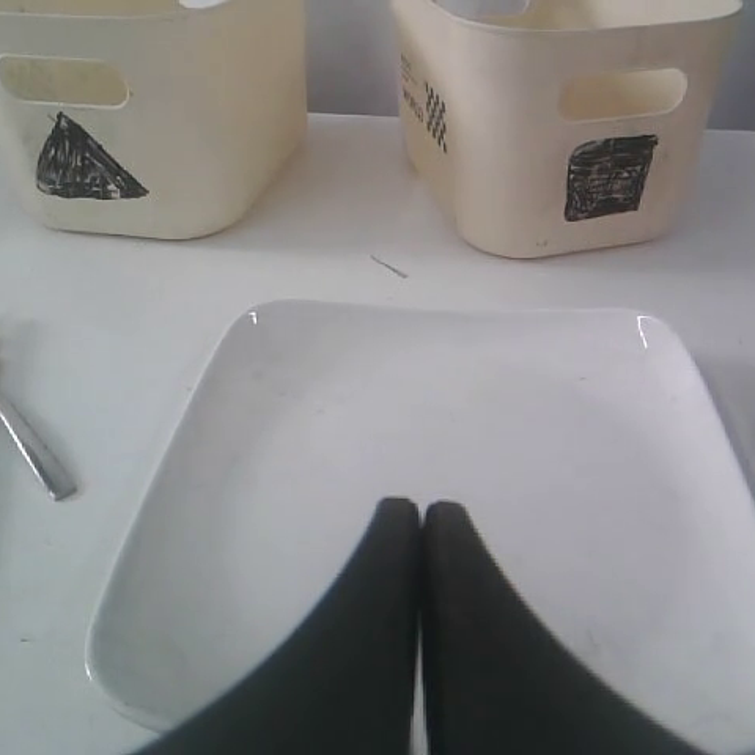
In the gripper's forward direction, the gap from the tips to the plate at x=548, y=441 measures 23.2 cm.
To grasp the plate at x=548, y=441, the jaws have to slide right.
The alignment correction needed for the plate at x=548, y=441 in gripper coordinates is 6.4 cm to the right and 10.1 cm down.
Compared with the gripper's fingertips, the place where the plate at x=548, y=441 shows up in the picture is higher.
